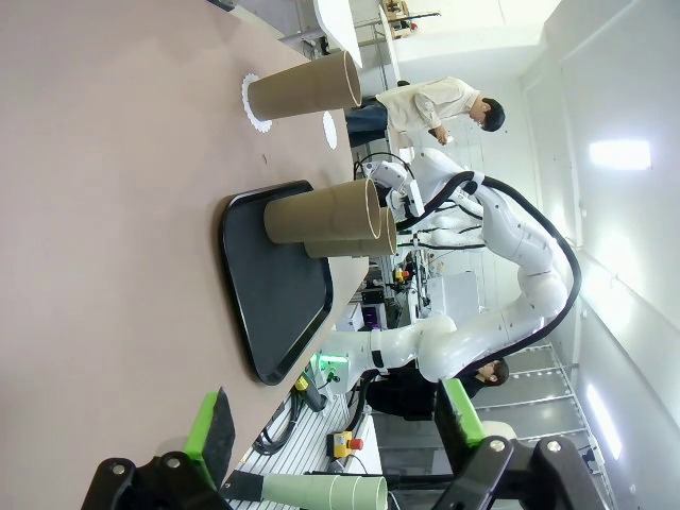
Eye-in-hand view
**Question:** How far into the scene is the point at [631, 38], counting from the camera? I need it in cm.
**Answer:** About 203.0 cm

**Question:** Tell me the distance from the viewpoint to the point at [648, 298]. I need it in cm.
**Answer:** About 241.8 cm

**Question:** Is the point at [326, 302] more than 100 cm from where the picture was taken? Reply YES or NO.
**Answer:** NO

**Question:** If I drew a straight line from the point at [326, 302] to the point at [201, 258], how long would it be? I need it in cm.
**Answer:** About 38.3 cm

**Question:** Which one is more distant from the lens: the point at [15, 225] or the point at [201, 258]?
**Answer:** The point at [201, 258]

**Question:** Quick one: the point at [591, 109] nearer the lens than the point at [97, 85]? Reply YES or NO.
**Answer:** NO

